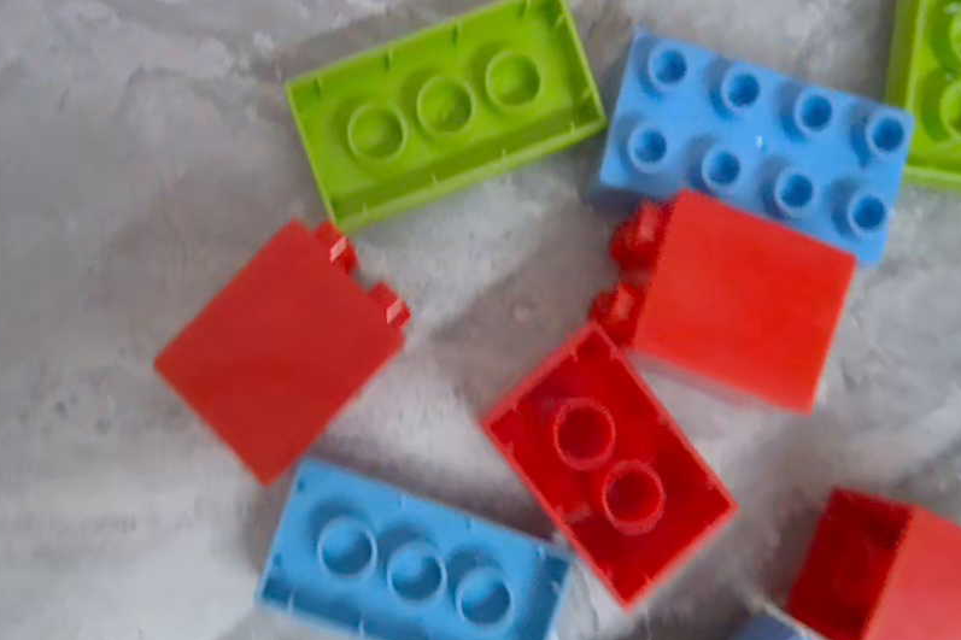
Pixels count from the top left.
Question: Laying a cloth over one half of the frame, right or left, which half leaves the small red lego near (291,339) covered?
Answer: left

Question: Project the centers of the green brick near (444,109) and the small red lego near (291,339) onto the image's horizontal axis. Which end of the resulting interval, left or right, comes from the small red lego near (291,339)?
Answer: left

